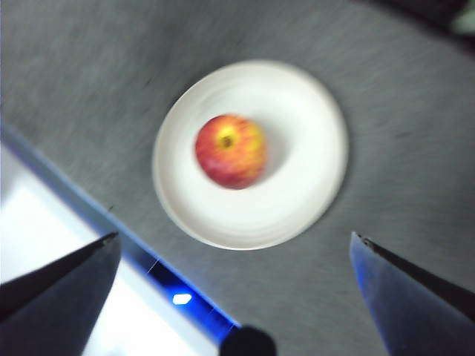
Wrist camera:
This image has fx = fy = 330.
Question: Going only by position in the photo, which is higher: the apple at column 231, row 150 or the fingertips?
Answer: the apple at column 231, row 150

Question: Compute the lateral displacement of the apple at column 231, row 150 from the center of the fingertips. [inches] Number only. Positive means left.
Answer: 0.4

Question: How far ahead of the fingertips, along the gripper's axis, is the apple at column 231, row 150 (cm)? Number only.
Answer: 17.4

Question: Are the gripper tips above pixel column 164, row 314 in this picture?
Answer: yes

